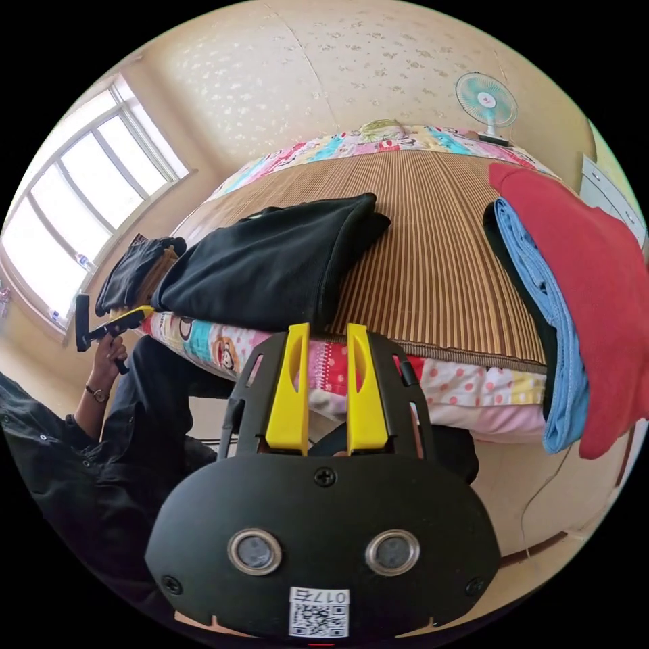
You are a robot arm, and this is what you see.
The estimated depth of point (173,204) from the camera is 51.3 inches.
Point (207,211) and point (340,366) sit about 49.1 inches from each other.
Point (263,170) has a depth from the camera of 40.3 inches.
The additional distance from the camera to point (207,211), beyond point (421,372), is 27.8 inches.
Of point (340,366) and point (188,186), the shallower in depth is point (340,366).
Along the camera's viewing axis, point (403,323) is 9.2 inches out.
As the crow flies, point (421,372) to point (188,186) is 97.9 inches.
